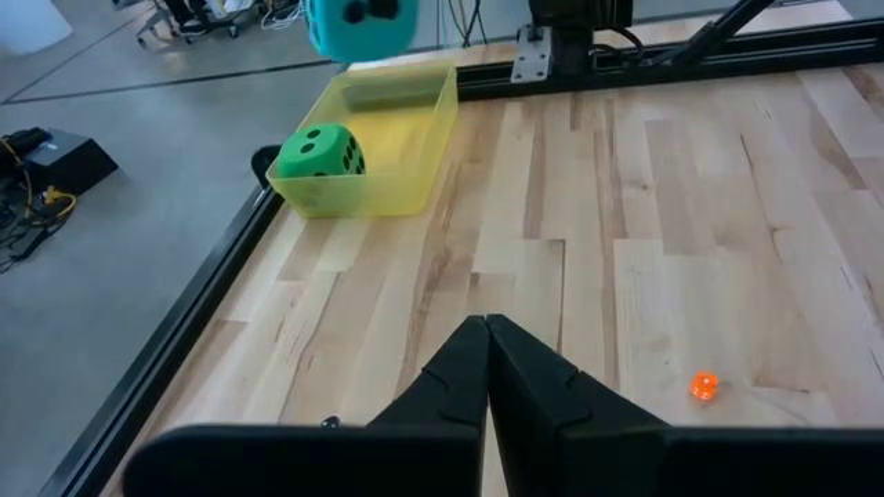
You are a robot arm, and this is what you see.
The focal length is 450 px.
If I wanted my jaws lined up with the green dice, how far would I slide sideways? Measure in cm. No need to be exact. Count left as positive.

15

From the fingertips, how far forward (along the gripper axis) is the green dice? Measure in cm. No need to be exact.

40

